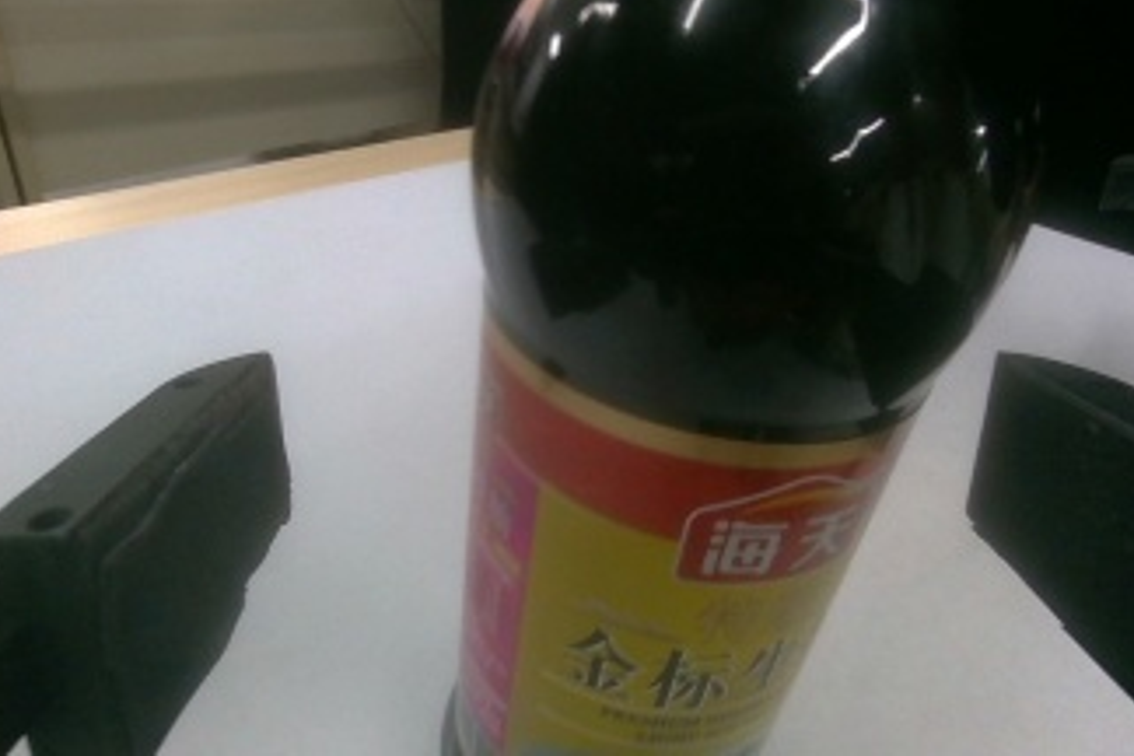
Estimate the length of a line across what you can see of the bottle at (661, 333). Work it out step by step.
Physical span ≈ 5.3 cm
Endpoints: (486, 325), (955, 347)
Span in the image = √((955 − 486)² + (347 − 325)²) = 470 px
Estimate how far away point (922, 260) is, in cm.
7.0
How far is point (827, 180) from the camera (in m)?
0.066
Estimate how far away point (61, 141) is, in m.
1.322
